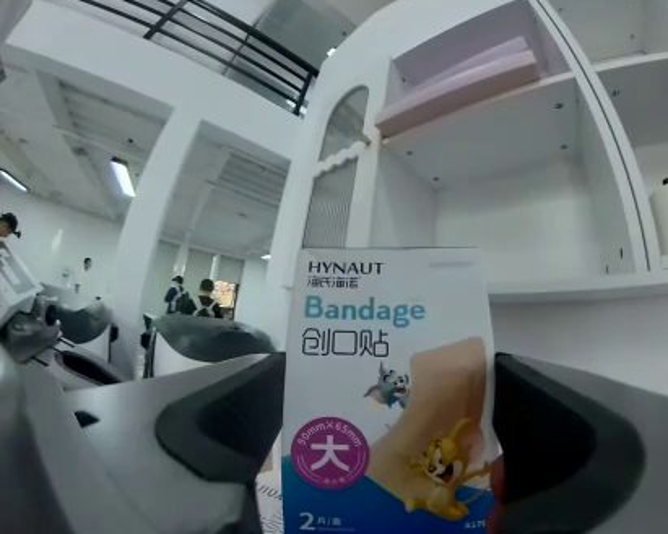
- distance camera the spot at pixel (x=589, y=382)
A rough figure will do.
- Roughly 0.04 m from the viewpoint.
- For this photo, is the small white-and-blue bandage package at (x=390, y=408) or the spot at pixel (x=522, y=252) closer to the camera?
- Closer: the small white-and-blue bandage package at (x=390, y=408)
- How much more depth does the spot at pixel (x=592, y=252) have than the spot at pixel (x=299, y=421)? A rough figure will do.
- The spot at pixel (x=592, y=252) sits 0.22 m further back.
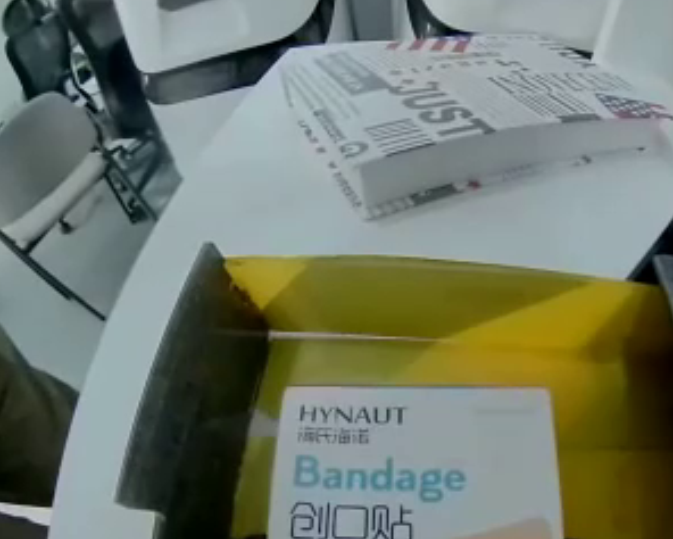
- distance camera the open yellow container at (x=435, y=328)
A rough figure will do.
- Roughly 0.12 m from the viewpoint.
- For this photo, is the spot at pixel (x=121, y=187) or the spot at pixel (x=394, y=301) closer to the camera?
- Closer: the spot at pixel (x=394, y=301)
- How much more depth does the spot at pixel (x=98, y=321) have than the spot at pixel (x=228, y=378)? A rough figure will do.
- The spot at pixel (x=98, y=321) sits 1.23 m further back.
